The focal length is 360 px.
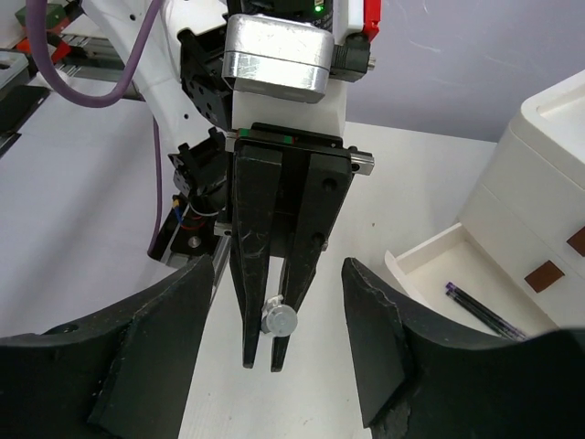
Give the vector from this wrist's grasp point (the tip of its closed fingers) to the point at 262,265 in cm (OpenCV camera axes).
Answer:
(-1.0, 0.6, 4.5)

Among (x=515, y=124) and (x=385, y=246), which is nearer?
(x=515, y=124)

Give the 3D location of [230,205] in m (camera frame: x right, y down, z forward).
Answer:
(-0.040, -0.013, 0.232)

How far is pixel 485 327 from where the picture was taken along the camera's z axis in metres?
0.47

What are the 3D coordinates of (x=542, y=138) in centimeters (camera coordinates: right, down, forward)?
(23.5, -8.1, 33.4)

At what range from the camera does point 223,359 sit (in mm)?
453

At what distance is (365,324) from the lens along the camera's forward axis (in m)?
0.11

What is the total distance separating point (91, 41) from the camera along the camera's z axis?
2.872 feet

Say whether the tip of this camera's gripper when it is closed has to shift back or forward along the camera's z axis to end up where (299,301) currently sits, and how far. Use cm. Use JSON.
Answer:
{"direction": "forward", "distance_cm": 5.1}

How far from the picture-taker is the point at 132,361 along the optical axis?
0.239 feet

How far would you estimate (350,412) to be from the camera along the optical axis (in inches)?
16.43

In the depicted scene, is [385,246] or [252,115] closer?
[252,115]

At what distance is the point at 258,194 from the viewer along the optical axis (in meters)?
0.18

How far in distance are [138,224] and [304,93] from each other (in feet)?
1.68

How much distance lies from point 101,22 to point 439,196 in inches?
21.46

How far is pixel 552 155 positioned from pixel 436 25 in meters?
0.38

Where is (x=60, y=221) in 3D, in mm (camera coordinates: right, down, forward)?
(-384, -5, 586)

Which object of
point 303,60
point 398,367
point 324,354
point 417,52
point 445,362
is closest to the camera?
point 445,362

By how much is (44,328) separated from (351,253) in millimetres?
442

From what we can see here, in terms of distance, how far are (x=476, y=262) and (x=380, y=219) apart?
15.5 centimetres

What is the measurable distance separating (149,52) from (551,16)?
59.8 cm

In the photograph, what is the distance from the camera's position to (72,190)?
0.63 meters

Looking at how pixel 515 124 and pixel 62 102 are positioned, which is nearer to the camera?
pixel 515 124

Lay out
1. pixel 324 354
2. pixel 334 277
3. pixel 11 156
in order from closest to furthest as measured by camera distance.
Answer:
pixel 324 354 → pixel 334 277 → pixel 11 156

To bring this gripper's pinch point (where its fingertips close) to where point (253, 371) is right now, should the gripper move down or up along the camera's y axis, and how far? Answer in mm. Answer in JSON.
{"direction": "down", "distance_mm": 167}

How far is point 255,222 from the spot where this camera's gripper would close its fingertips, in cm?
4.6

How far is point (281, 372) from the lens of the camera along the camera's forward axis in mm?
444
